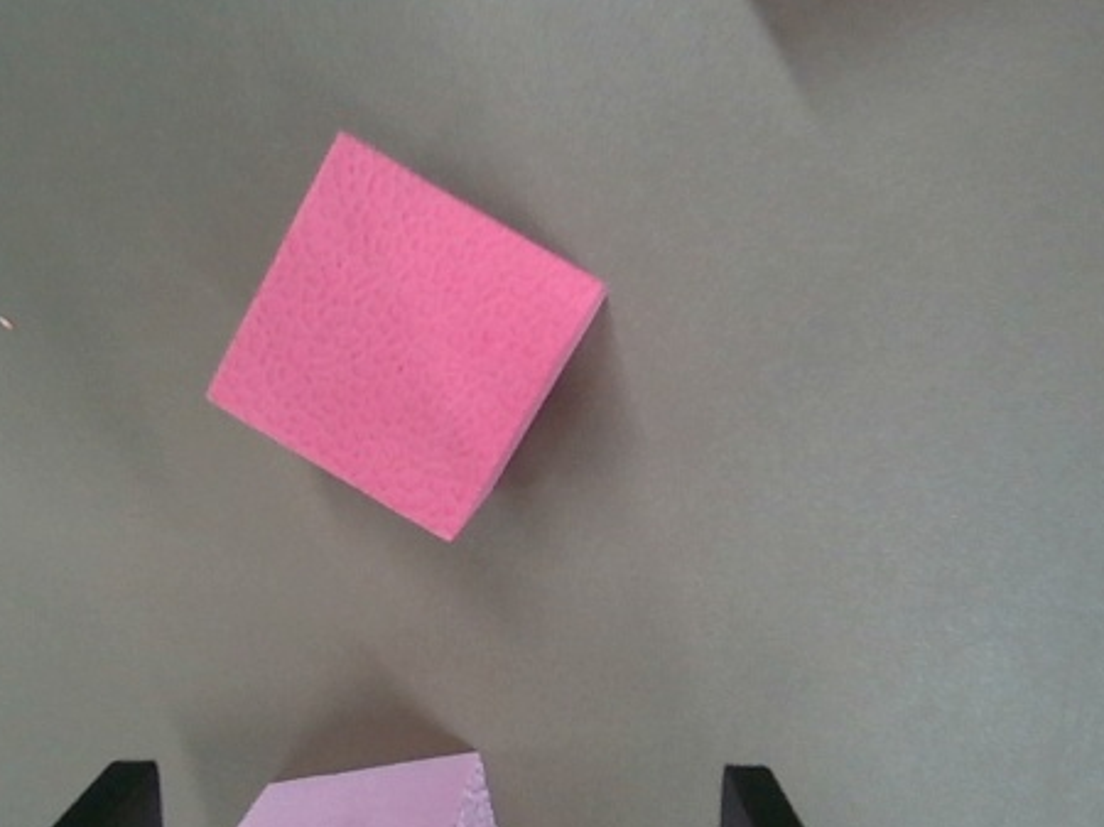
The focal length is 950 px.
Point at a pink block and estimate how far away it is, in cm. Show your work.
Position in the image: (408, 332)
Endpoints: (274, 266), (533, 416)
Apparent size = √((533 − 274)² + (416 − 266)²) = 299 px
Real size ≈ 5.9 cm
Distance = focal length × real size ÷ apparent size = 950 × 5.9 ÷ 299 = 18.7 cm
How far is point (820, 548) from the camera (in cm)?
24.1
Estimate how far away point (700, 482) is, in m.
0.243
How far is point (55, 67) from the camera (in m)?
0.246
